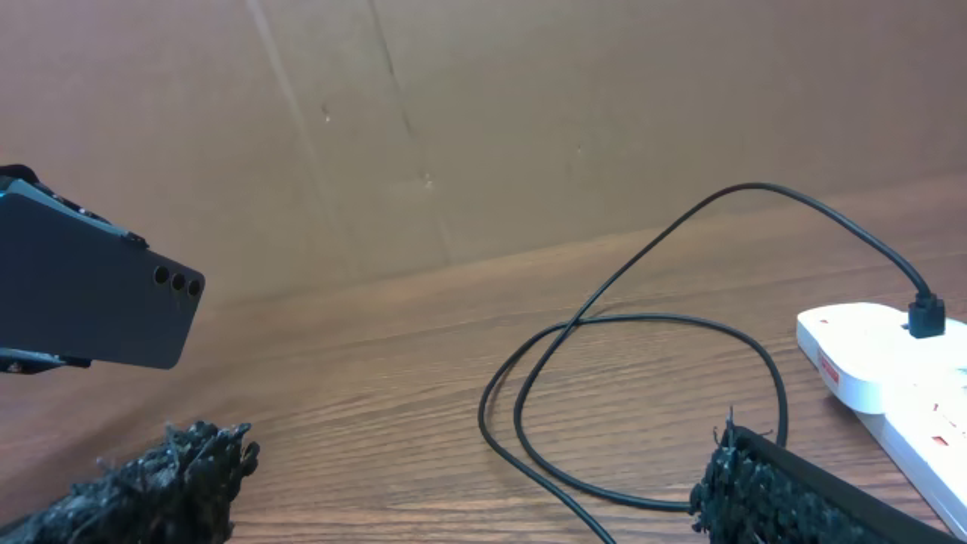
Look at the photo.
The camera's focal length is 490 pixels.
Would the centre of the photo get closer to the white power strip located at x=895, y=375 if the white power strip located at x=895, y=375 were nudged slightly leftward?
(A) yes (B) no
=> (A) yes
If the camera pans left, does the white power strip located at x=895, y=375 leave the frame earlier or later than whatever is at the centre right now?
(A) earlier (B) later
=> (A) earlier
